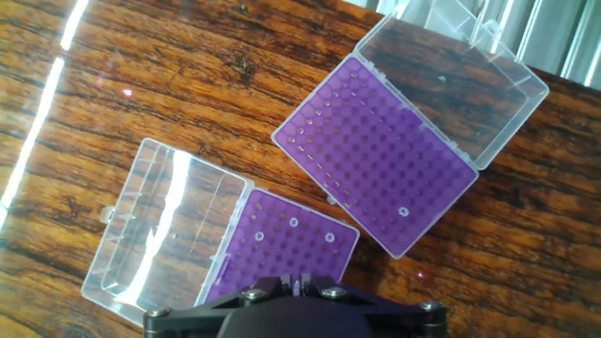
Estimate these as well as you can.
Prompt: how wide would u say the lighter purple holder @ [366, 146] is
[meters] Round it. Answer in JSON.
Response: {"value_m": 0.08}

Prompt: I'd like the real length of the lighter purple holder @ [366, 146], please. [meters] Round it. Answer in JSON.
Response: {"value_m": 0.12}

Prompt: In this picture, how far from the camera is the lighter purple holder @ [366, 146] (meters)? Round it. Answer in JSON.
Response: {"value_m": 0.29}

